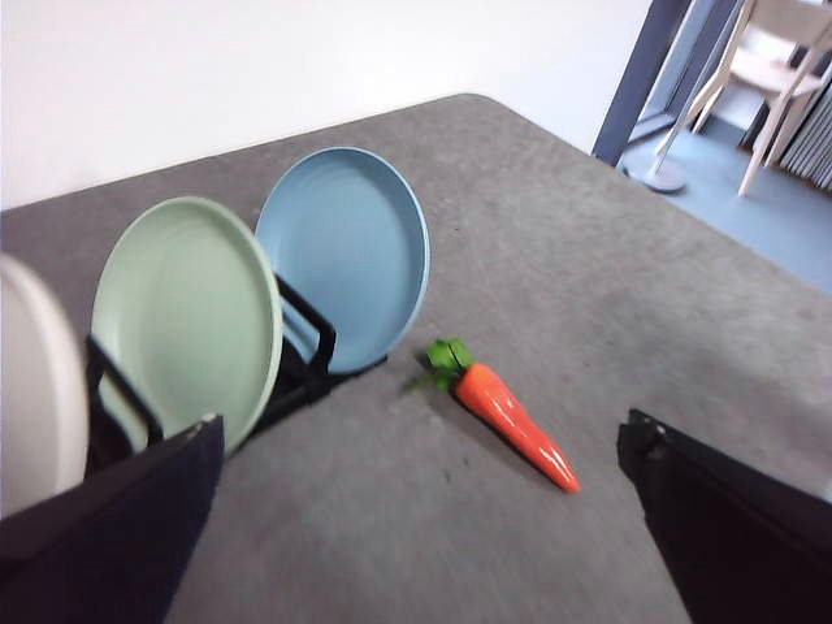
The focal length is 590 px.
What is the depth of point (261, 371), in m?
0.426
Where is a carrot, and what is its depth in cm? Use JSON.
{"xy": [477, 386], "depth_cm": 54.8}
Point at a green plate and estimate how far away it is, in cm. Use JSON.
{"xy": [186, 311], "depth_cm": 47.7}
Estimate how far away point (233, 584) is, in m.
0.419
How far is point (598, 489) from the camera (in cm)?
53.2
